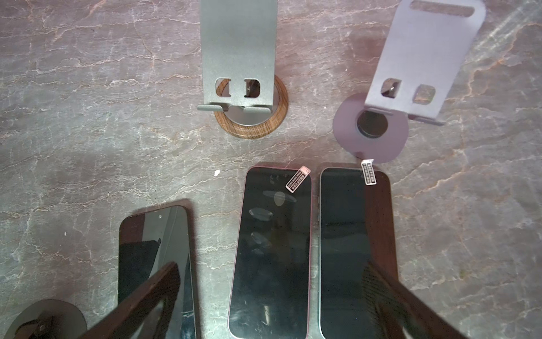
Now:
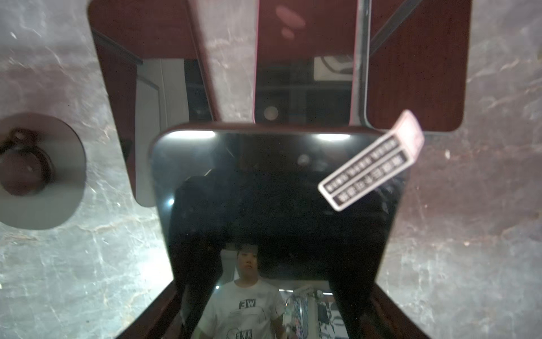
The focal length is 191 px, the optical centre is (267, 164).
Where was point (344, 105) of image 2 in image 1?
[301, 316]
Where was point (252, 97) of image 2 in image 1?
[229, 297]
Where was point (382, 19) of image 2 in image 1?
[329, 244]
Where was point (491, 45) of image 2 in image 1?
[419, 263]
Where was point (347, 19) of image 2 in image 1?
[302, 243]
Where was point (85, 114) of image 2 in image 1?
[97, 303]
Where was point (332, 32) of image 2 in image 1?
[292, 253]
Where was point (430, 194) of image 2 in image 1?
out of view
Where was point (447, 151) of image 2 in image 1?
out of view
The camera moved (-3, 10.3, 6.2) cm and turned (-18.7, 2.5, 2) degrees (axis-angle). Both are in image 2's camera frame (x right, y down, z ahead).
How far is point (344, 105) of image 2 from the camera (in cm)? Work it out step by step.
Same point in image 1: (301, 316)
Lens distortion: small, but non-square pixels can throw off triangulation
Estimated depth ≈ 13.7 cm
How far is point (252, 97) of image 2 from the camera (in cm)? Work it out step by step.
Same point in image 1: (229, 297)
Lens distortion: small, but non-square pixels can throw off triangulation
Estimated depth ≈ 14.5 cm
